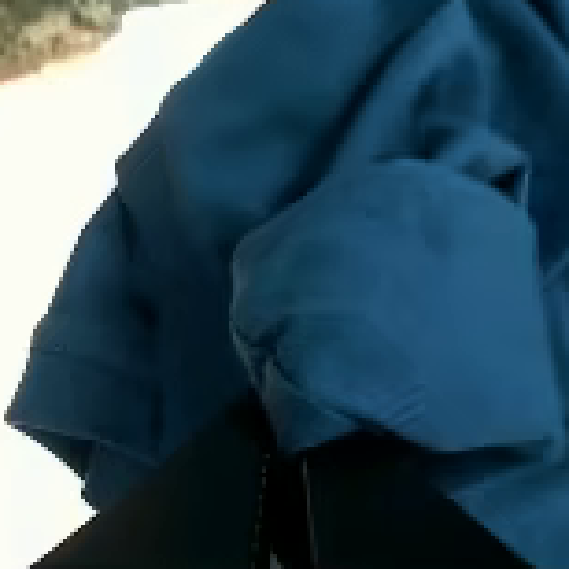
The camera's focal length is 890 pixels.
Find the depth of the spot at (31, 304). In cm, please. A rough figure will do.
28 cm

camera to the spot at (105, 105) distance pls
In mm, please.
281 mm

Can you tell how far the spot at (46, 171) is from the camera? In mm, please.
278 mm

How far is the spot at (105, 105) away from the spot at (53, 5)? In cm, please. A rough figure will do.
3 cm

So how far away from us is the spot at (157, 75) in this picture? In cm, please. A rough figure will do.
28 cm

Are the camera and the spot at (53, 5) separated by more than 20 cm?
yes

